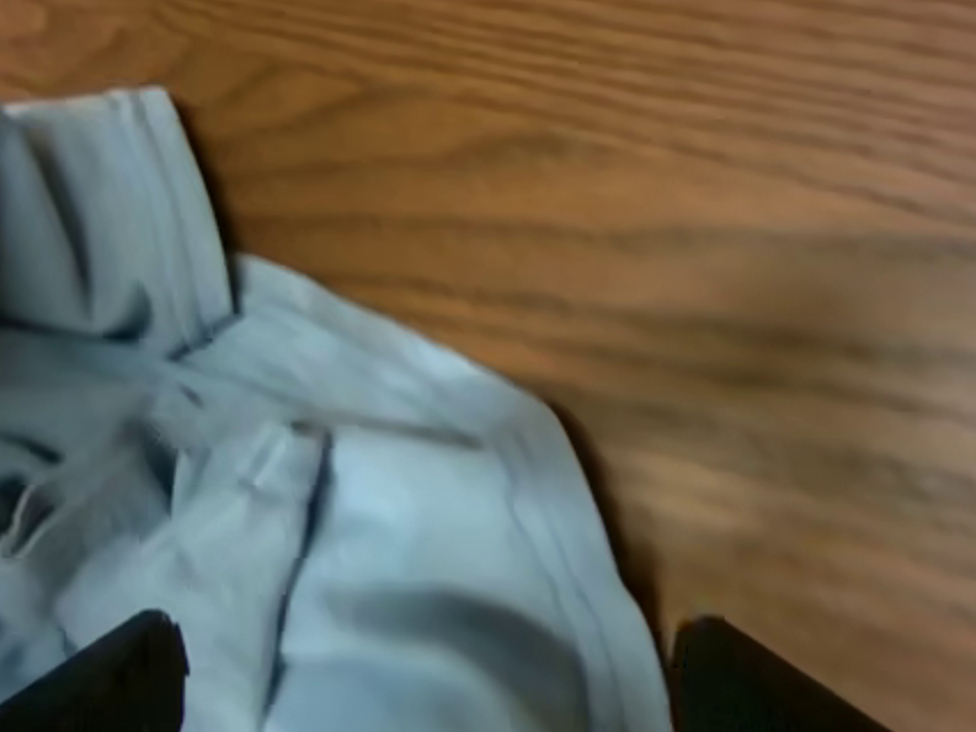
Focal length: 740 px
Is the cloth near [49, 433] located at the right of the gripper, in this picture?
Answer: no
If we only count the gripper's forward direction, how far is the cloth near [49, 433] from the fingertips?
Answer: 10.0 cm
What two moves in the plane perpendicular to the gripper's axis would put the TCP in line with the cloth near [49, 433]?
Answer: left by 10.1 cm; down by 2.3 cm
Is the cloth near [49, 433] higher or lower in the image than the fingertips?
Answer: higher
